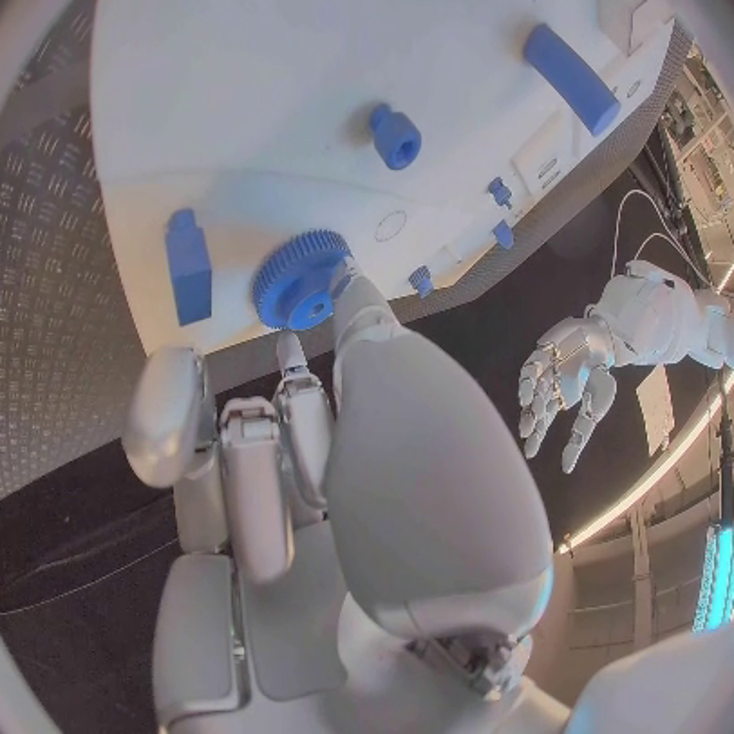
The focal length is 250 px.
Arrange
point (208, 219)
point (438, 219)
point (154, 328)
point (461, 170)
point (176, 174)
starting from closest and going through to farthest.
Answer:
point (176, 174) < point (208, 219) < point (154, 328) < point (461, 170) < point (438, 219)

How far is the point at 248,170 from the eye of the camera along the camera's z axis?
6.5 cm

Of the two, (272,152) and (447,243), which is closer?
(272,152)

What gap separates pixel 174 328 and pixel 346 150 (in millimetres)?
105

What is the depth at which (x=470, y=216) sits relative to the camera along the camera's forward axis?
0.199 metres

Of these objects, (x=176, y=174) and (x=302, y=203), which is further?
(x=302, y=203)

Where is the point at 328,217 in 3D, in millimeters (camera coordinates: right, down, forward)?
(-19, -58, 110)

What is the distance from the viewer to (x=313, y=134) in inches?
2.65

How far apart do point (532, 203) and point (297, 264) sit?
0.315m

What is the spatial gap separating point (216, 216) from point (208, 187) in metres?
0.012

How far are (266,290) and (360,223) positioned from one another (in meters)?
0.060

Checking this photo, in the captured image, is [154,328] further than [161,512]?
No

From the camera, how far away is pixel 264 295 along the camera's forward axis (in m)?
0.109

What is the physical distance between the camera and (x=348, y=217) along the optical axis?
0.118 meters

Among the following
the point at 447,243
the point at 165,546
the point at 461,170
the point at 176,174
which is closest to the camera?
the point at 176,174

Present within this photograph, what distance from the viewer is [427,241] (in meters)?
0.198

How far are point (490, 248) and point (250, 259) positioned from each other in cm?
34.4

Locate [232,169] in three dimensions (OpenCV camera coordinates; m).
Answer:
(-0.042, -0.051, 0.061)

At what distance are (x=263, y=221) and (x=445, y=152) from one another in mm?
99

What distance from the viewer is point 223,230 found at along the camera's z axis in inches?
3.09

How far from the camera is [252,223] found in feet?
0.279

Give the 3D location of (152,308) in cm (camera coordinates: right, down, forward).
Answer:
(-9.4, -2.1, 8.1)

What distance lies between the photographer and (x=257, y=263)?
0.106 metres
